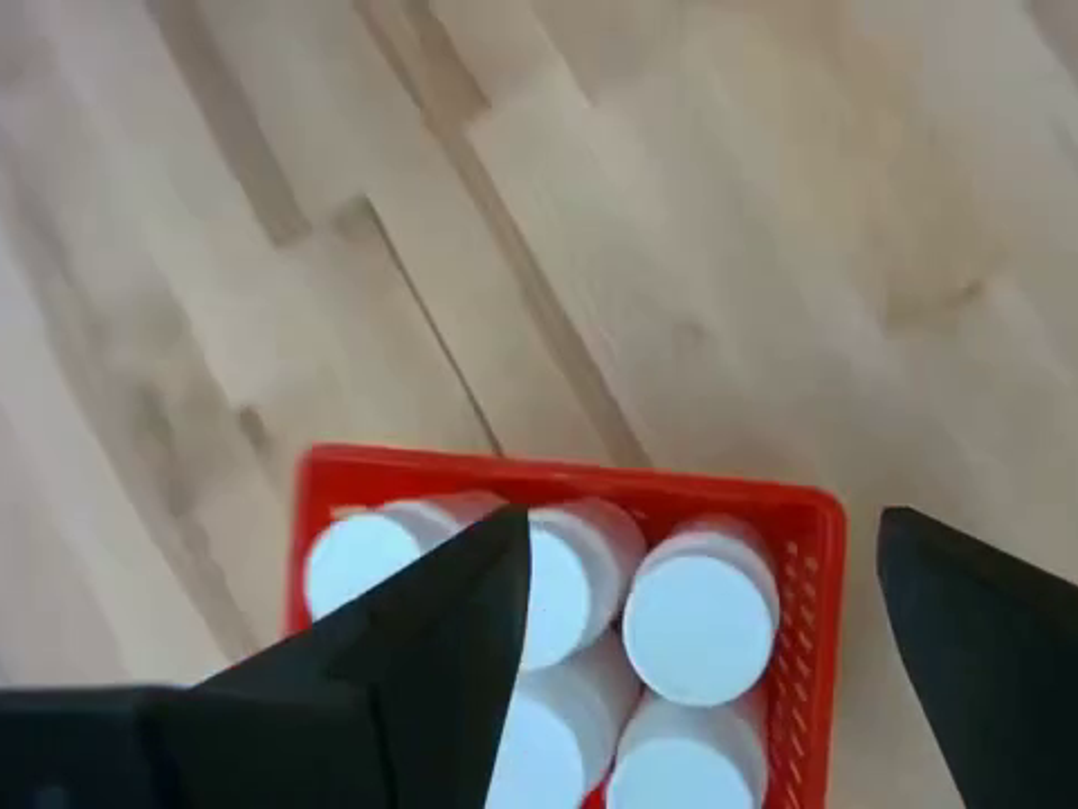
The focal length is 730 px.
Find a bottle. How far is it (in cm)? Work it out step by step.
Position in the image: (704, 605)
Edges: (625, 611), (778, 611)
Size in the image = 778 - 625 = 153 px
True size ≈ 3.5 cm
Distance from the camera = focal length × true size / size in the image = 730 × 3.5 / 153 = 16.7 cm
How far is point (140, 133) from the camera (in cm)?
28.6
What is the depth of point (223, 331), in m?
0.28
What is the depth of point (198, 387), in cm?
27.7
